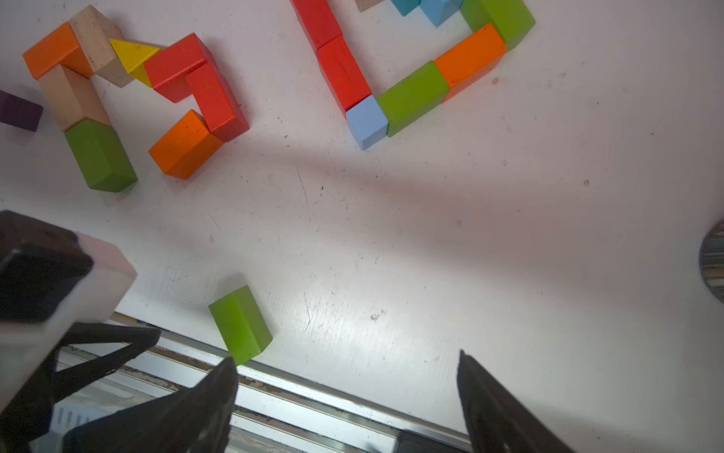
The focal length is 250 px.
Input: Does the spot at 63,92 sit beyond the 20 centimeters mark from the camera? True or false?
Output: true
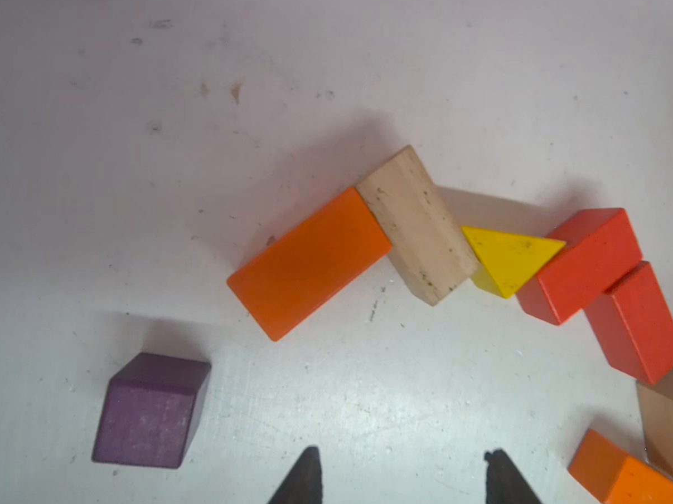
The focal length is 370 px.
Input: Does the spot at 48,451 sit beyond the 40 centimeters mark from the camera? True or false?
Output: false
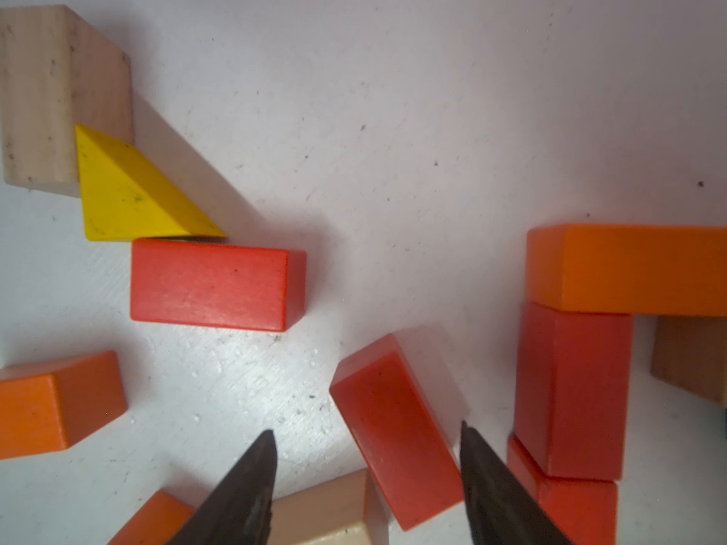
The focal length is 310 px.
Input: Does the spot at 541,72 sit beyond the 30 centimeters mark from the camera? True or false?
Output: false
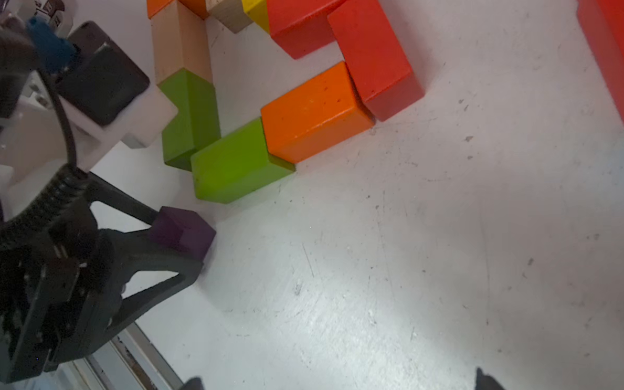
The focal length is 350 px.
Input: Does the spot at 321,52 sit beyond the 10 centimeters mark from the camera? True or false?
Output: true
